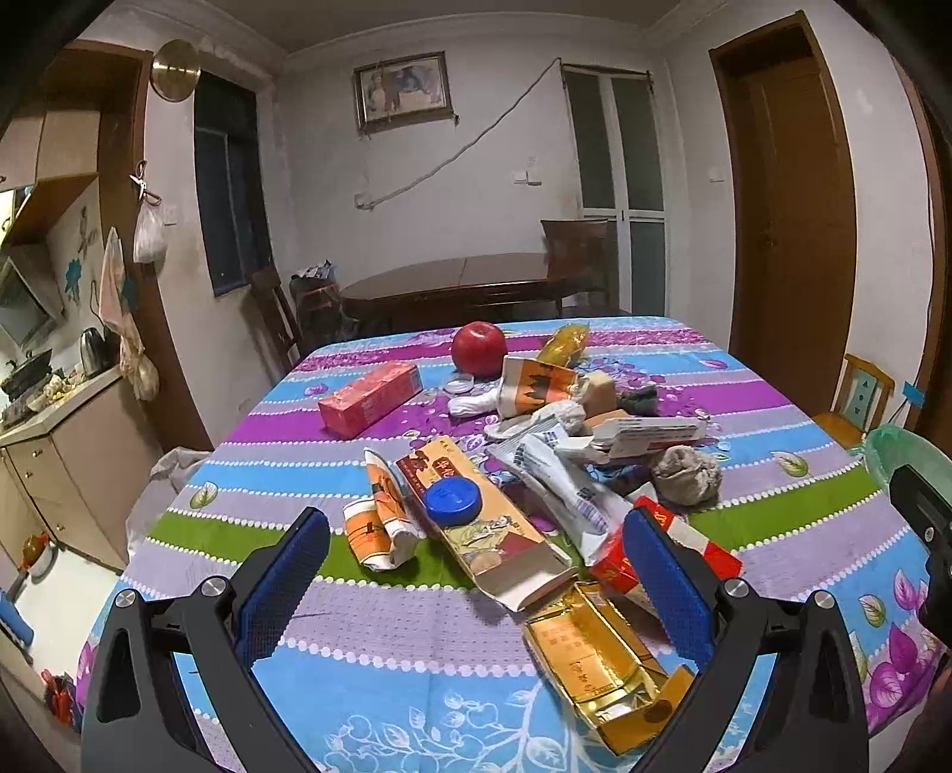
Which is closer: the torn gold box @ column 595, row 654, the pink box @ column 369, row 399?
The torn gold box

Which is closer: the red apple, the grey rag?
The grey rag

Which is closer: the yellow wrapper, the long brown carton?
The long brown carton

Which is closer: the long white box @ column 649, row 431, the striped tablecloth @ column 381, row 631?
The striped tablecloth

